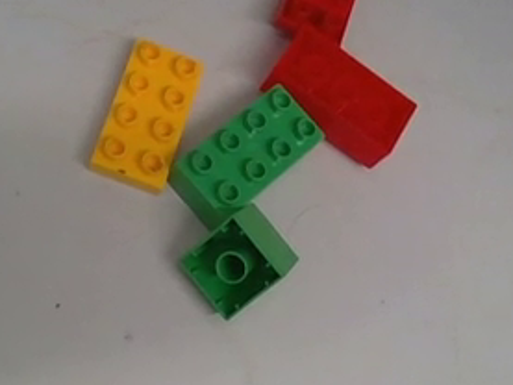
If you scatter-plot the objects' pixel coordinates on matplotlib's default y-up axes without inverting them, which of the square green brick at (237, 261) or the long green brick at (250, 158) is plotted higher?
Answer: the square green brick
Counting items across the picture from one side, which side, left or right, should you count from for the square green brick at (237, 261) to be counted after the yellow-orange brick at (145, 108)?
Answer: left
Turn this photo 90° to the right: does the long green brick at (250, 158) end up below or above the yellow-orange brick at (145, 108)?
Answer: below
